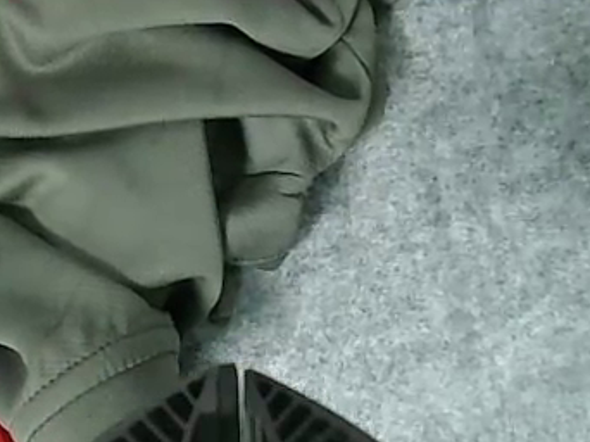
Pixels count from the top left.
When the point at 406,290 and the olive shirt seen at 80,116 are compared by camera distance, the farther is the point at 406,290.
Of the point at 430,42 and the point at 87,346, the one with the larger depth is the point at 430,42.
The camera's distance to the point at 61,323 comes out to 190 mm.
